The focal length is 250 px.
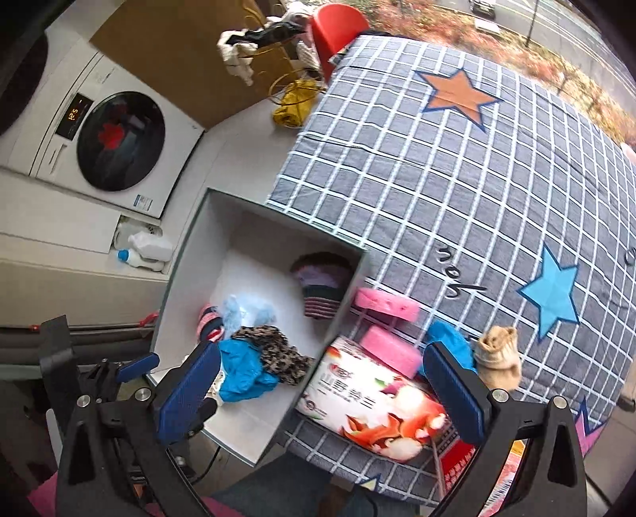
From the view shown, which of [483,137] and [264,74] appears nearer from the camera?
[483,137]

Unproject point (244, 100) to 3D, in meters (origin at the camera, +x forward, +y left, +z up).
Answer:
(1.037, 0.407, 0.917)

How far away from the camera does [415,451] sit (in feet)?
0.664

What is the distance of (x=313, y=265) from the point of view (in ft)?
0.889

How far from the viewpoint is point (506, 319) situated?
246 millimetres

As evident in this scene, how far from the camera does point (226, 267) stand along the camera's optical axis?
35.6 centimetres

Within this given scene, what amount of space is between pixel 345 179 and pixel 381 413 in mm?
294

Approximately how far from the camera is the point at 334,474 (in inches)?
10.38

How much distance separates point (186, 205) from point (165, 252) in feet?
0.904

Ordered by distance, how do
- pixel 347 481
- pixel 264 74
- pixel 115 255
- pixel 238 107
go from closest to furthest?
1. pixel 347 481
2. pixel 264 74
3. pixel 115 255
4. pixel 238 107

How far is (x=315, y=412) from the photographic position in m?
0.242

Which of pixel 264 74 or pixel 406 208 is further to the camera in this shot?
pixel 264 74

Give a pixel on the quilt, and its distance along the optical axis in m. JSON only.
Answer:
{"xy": [456, 179], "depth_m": 0.281}

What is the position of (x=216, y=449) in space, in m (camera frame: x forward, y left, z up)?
(0.915, 0.528, -0.899)

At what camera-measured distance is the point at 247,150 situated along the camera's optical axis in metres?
1.065

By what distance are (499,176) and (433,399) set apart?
0.304m

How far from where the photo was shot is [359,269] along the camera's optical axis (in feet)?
0.693

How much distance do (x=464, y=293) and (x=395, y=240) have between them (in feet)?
0.364
